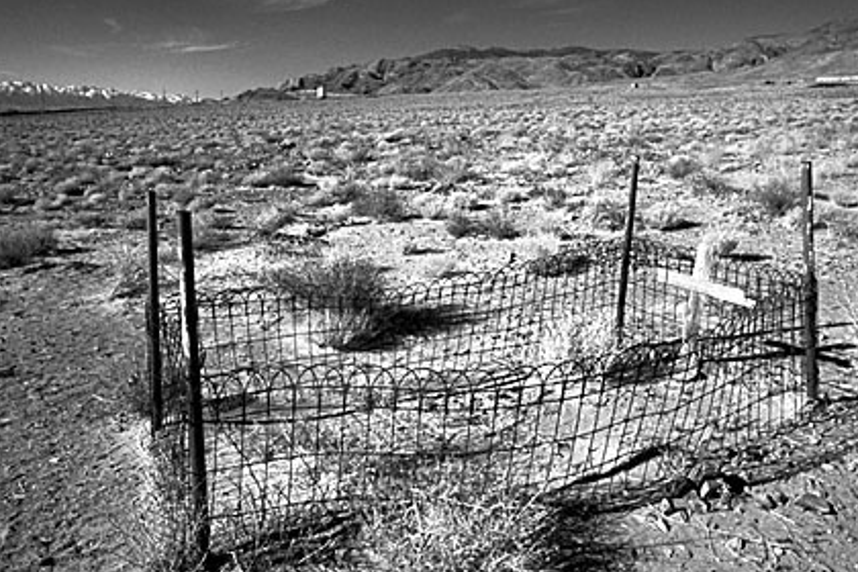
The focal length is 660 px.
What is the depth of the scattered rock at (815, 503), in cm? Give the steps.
Opposite edges: (794, 503), (836, 510)
Actual size: about 26.2 cm
Size in the image = sqrt((836 - 794)^2 + (510 - 503)^2) = 43 px
Depth = focal length * actual size / size in the image = 660 * 26.2 / 43 = 402.1 cm
